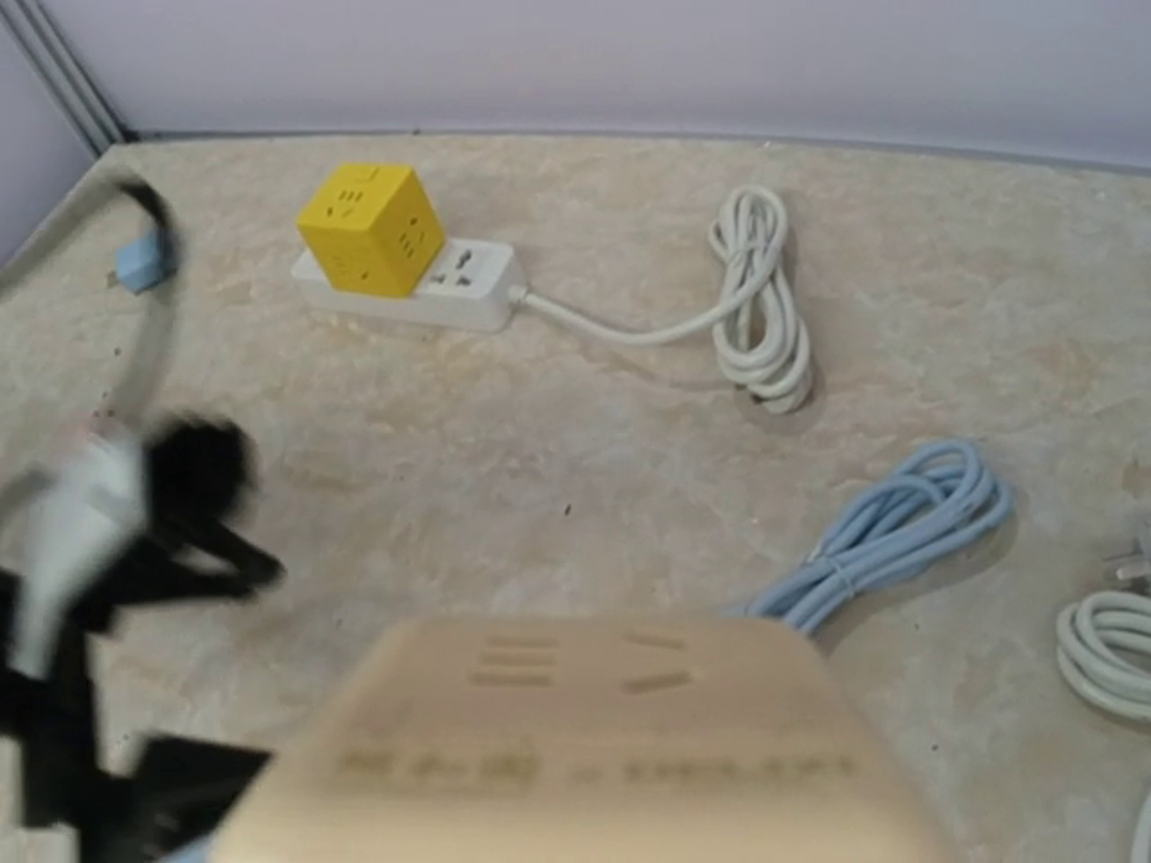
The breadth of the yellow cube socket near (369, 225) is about 0.078 metres.
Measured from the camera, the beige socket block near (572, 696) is 0.078 metres away.
